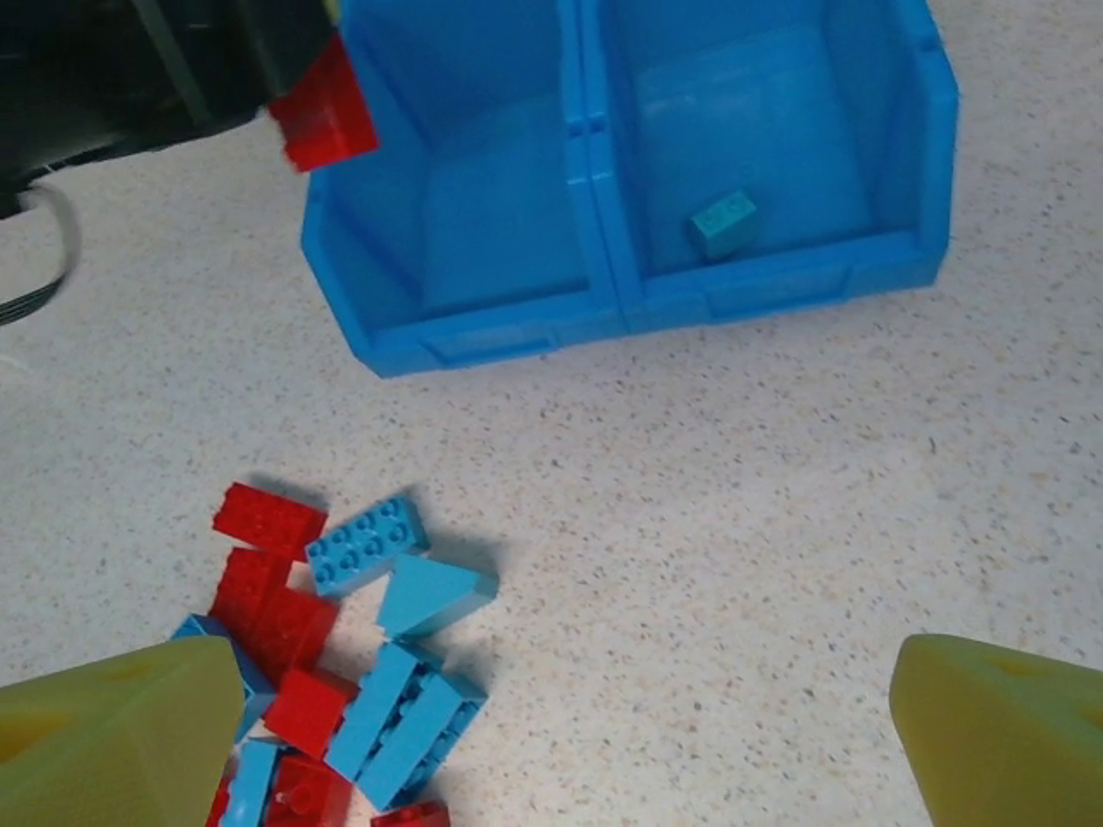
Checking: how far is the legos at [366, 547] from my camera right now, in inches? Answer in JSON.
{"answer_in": 15}
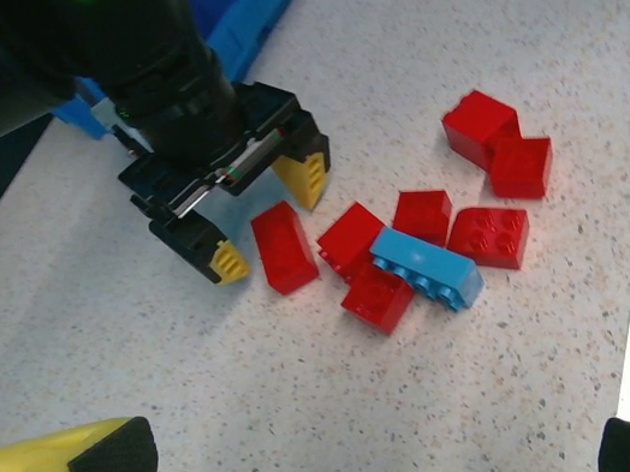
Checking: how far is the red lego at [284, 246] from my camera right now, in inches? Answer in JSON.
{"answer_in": 13}
